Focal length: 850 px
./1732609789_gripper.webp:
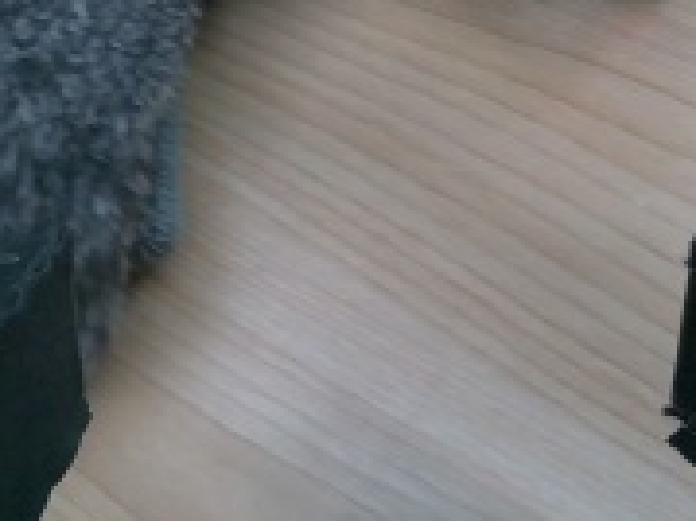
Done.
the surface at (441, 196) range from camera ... 0.17 meters
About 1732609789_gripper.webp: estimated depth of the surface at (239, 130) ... 0.18 meters
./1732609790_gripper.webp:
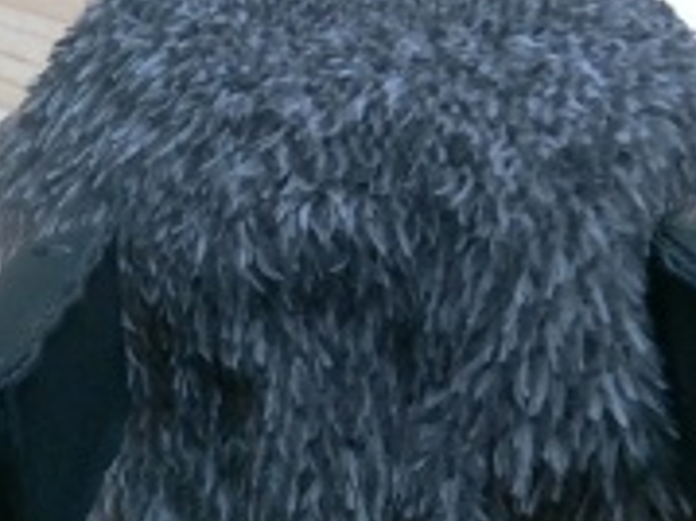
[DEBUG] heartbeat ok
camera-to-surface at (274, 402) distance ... 0.09 meters
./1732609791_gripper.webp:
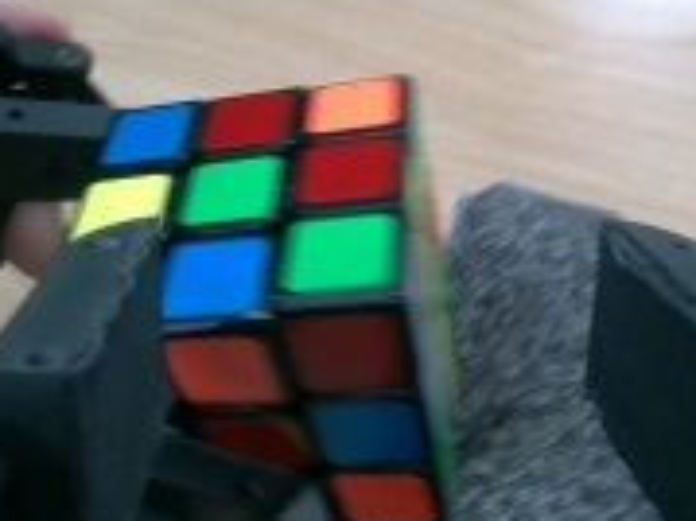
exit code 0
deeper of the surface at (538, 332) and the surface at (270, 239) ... The surface at (538, 332)
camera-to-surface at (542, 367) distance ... 0.19 meters
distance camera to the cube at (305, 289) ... 0.11 meters
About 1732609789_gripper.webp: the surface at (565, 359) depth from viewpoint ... 0.15 meters
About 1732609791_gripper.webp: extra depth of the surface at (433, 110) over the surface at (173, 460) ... 0.20 meters
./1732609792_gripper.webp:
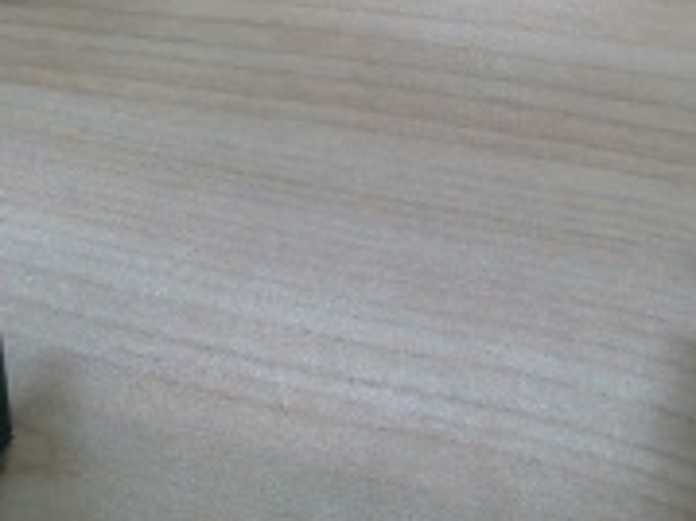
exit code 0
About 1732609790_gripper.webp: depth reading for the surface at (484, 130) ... 0.09 meters
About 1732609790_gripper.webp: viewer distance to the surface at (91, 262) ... 0.09 meters
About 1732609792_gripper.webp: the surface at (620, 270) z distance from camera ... 0.11 meters
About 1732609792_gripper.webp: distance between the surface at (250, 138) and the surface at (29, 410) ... 0.05 meters
